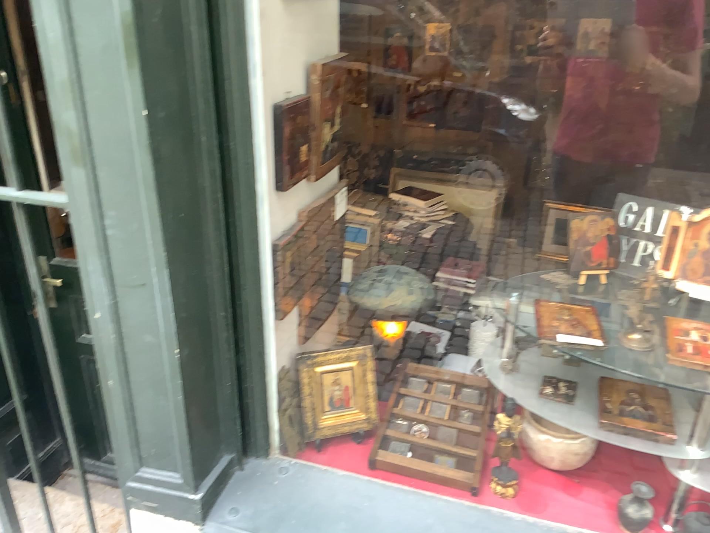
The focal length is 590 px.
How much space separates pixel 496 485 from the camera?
135 cm

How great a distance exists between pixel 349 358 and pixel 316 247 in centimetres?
32

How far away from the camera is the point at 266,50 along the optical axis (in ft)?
3.75

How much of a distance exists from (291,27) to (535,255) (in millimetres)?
600

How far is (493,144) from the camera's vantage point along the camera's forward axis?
39.2 inches

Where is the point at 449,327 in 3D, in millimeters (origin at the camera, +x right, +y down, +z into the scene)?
(200, 121, 1179)

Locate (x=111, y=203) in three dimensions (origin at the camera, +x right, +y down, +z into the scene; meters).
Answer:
(-0.42, -0.11, 1.04)

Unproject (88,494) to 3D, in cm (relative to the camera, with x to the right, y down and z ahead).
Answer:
(-67, 58, 152)

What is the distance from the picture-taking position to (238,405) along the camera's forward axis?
53.3 inches

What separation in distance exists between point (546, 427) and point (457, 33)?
0.93 metres

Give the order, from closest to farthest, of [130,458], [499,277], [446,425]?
[499,277], [130,458], [446,425]

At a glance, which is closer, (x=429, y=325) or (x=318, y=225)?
(x=429, y=325)

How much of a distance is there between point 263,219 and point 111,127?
1.09 ft

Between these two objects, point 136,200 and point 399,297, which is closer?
point 136,200

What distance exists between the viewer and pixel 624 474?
139 centimetres

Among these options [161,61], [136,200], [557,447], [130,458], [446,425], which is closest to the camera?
[161,61]

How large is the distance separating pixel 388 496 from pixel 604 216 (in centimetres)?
76

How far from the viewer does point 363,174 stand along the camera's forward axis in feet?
3.59

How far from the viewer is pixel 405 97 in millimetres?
1013

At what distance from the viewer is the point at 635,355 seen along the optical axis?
1.19m

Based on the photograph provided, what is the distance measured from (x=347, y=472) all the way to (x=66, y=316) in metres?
1.30

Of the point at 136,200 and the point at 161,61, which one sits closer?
the point at 161,61

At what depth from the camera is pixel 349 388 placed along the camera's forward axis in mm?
1514
